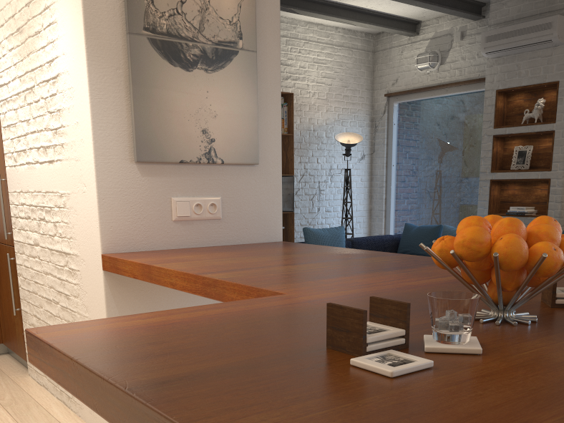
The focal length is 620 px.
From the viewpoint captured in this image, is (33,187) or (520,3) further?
(520,3)

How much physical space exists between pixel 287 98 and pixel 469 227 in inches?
238

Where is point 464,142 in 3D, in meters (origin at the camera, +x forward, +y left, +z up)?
(7.31, -2.06, 0.76)

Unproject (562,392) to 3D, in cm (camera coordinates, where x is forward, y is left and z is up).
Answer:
(83, -39, -25)

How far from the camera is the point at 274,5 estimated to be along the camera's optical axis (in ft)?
10.9

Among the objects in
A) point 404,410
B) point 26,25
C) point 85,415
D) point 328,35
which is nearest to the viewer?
point 404,410

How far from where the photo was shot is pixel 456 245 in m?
1.22

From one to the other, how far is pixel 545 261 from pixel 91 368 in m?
0.84

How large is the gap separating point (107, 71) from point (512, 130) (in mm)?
4794

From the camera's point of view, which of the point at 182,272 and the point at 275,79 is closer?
the point at 182,272

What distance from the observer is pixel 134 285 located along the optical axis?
2881 millimetres

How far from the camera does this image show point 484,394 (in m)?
0.83

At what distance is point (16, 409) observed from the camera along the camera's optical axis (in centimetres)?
338

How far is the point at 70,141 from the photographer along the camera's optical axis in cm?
299

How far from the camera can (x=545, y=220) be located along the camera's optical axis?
1310 millimetres

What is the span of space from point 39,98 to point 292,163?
4.02m

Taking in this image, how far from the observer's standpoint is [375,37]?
27.2 feet

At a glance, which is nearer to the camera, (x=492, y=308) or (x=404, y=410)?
(x=404, y=410)

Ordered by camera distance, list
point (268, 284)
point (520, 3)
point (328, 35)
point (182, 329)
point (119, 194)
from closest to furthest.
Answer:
point (182, 329) < point (268, 284) < point (119, 194) < point (520, 3) < point (328, 35)

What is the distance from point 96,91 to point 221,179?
69 centimetres

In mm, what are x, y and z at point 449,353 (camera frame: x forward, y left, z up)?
(1045, -288, -242)

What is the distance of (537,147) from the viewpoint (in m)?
6.47

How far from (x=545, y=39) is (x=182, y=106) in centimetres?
431
